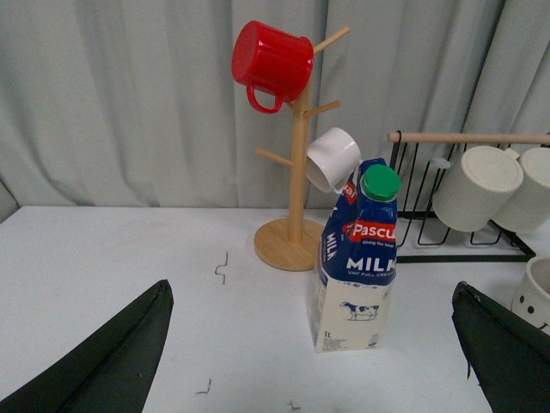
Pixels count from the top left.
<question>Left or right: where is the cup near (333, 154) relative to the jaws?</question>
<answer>Right</answer>
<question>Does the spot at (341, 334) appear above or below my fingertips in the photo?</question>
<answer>Below</answer>
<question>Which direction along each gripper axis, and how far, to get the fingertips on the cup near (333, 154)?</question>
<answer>7.1 centimeters right, 9.7 centimeters down and 36.7 centimeters forward</answer>
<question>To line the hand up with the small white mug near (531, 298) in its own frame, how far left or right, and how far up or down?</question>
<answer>25.9 centimeters right and 18.7 centimeters down</answer>
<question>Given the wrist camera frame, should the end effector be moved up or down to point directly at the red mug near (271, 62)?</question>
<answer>Up</answer>
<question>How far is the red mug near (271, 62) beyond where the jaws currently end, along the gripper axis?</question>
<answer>30.8 centimeters</answer>
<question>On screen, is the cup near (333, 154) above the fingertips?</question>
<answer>Yes</answer>
